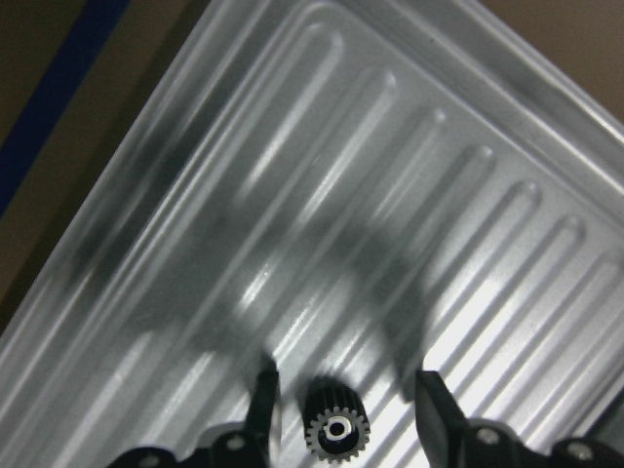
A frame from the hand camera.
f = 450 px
**Range to the spot at [579, 440]?
A) 17.0 centimeters
B) 10.5 centimeters
C) 27.8 centimeters**
B

**How much distance lies between the spot at [163, 219] and the spot at [310, 412], point to point?
A) 13.3 centimeters
B) 7.8 centimeters**
B

**Please give distance of the spot at [116, 271] from the spot at [14, 127].
A) 2.5 centimeters
B) 5.1 centimeters**
B

**Depth reading at the spot at [163, 219]?
A) 6.3 centimeters
B) 13.9 centimeters**
B

**what's the gap in depth from the spot at [14, 127] to the spot at [304, 441]
A) 9.3 centimeters
B) 4.7 centimeters
C) 2.4 centimeters**
C

**If I drew a straight line from the spot at [579, 440] to the spot at [304, 441], how long would it be?
A) 8.6 centimeters
B) 17.4 centimeters**
A

